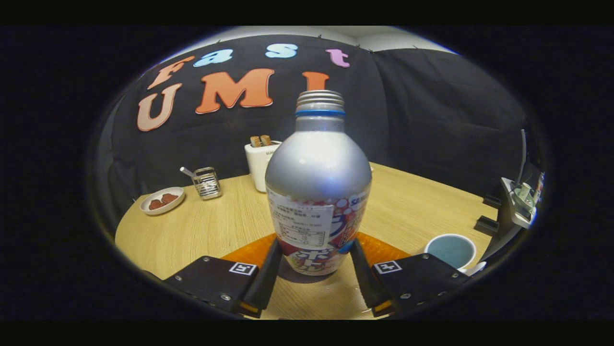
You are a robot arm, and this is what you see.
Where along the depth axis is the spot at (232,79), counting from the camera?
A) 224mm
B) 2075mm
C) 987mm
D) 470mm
D

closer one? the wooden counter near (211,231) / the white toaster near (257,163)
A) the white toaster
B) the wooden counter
B

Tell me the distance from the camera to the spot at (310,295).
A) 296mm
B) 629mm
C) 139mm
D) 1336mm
C

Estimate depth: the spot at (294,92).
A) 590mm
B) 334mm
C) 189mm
A

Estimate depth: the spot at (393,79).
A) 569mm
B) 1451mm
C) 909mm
A

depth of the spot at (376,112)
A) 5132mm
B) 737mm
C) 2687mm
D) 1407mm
B

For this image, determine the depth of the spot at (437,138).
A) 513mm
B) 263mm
A

